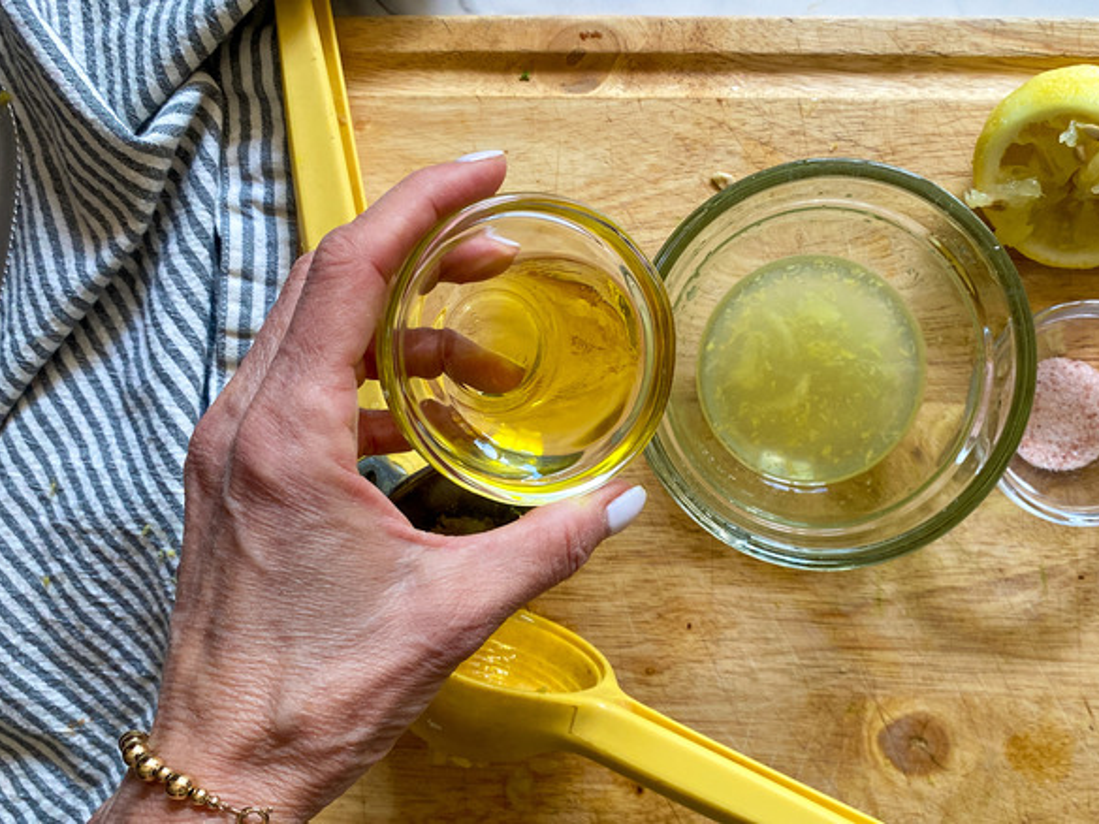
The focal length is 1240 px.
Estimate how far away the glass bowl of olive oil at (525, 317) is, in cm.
39.2
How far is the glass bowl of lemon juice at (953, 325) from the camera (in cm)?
45.4
